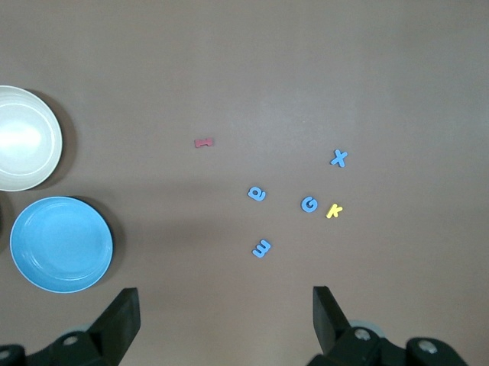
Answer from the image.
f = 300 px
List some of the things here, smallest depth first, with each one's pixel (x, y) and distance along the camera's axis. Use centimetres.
1. white plate: [30, 139]; 57.2 cm
2. blue plate: [63, 245]; 59.9 cm
3. blue letter: [340, 156]; 60.5 cm
4. blue letter: [256, 194]; 60.8 cm
5. blue letter: [309, 204]; 61.4 cm
6. blue letter: [262, 248]; 61.8 cm

